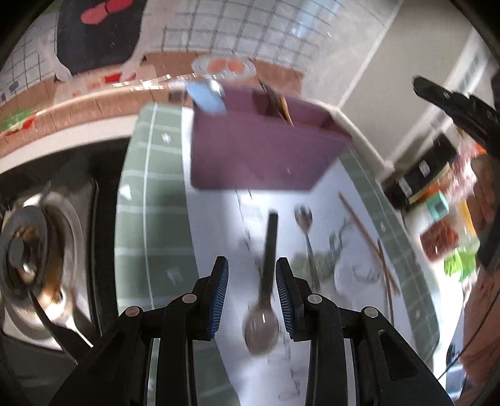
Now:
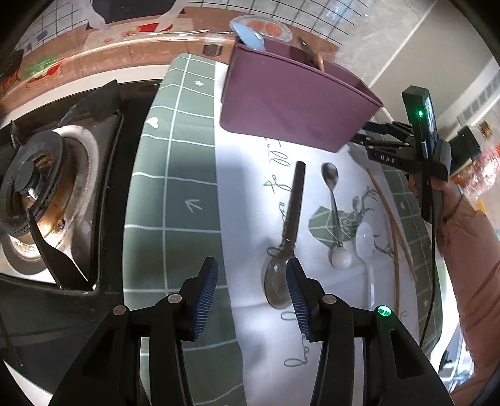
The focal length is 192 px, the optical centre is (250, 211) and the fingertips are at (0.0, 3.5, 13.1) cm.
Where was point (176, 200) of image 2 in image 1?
[158, 270]
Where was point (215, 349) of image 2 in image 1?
[212, 395]
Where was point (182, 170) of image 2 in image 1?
[159, 238]
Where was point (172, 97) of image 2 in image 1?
[141, 160]
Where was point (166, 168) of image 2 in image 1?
[144, 239]
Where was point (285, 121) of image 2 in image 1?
[254, 170]
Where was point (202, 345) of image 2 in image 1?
[202, 391]
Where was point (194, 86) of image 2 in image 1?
[162, 142]
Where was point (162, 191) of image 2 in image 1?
[144, 264]
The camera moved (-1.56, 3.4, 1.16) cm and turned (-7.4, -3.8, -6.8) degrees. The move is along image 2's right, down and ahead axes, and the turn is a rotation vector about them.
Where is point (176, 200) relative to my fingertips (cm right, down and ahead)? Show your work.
Same point in image 1: (158, 270)
Lens distortion: too large to triangulate
Estimated depth ~ 15.4 cm
Right of the camera ~ -6.3 cm
Down from the camera ~ -0.9 cm
From the fingertips = (right, down, depth) - fingertips = (-6.3, -0.9, 15.4) - (0.0, 3.5, 13.1) = (-6.3, -4.4, 2.3) cm
Between the fingers? no
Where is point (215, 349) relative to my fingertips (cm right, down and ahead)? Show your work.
Same point in image 1: (212, 395)
Lens distortion: too large to triangulate
Estimated depth ~ 11.7 cm
Right of the camera ~ -2.7 cm
Down from the camera ~ 10.5 cm
From the fingertips = (right, down, depth) - fingertips = (-2.7, 10.5, 11.7) - (0.0, 3.5, 13.1) = (-2.7, 7.0, -1.4) cm
Between the fingers? no
